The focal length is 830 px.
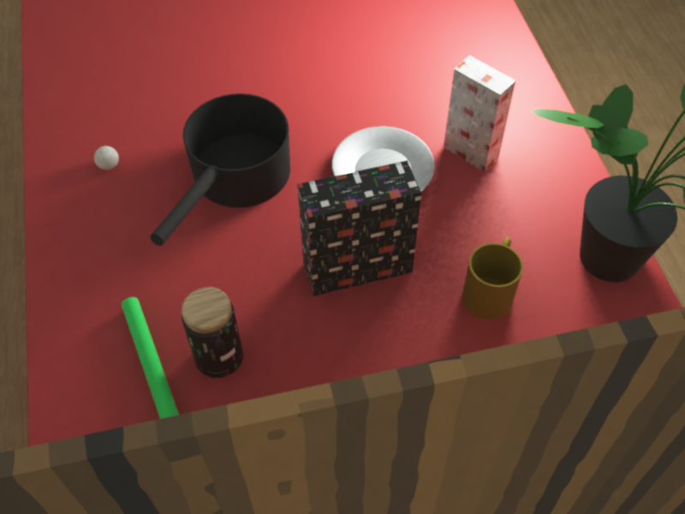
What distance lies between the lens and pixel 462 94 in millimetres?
1319

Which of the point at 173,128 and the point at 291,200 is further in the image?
the point at 173,128

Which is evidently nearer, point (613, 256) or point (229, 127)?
point (613, 256)

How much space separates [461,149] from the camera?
1.41m

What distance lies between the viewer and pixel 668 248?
205.7 centimetres

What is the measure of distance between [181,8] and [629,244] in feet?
3.27

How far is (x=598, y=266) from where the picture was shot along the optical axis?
125.5 cm

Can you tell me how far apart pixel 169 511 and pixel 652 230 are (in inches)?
31.10

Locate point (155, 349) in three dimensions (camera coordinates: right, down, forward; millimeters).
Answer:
(-269, 133, 1199)

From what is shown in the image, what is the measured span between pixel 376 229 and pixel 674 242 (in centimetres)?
118.5

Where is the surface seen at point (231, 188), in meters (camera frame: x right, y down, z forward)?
(-0.176, -0.109, 1.322)

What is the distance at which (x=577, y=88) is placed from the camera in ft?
7.81

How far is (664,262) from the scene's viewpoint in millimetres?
2031

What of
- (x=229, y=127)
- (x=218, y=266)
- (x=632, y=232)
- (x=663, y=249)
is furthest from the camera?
(x=663, y=249)

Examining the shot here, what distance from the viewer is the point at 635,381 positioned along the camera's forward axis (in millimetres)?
745

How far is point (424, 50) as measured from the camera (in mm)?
1583

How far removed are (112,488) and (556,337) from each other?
378mm

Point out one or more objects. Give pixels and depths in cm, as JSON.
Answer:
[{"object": "jar", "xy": [212, 331], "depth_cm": 108.3}, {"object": "pot", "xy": [231, 146], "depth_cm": 143.8}, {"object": "box", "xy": [478, 112], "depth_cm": 132.2}]
